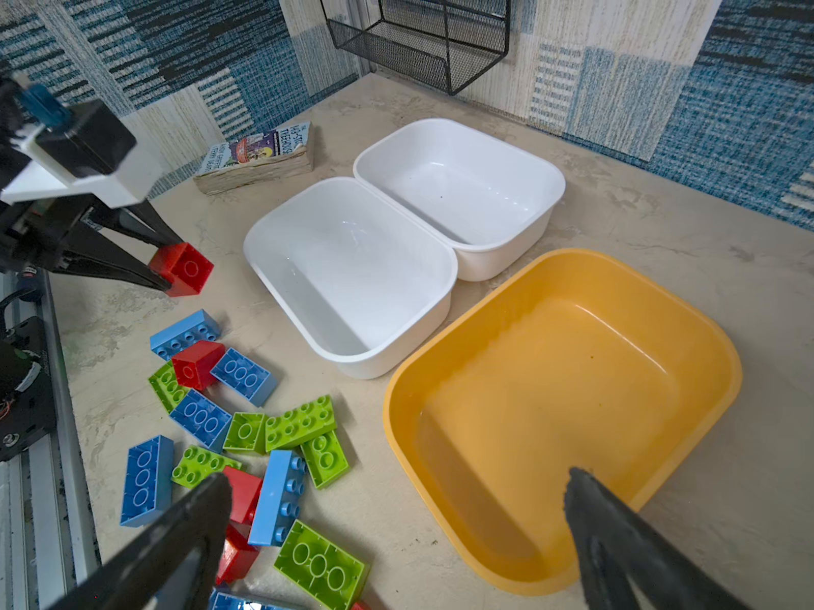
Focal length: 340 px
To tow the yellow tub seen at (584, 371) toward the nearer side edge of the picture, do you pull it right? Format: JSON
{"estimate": "yes"}
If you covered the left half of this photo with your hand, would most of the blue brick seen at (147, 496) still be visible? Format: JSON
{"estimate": "no"}
